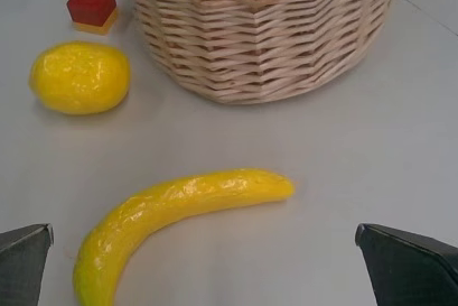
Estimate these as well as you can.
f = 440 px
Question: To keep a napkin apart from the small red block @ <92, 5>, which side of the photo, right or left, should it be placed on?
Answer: Right.

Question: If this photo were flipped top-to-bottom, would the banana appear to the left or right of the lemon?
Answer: Right.

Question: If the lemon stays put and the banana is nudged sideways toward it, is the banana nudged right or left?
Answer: Left.

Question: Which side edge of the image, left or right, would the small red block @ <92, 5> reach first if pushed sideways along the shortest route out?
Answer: Left.

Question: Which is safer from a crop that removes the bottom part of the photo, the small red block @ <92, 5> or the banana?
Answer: The small red block.

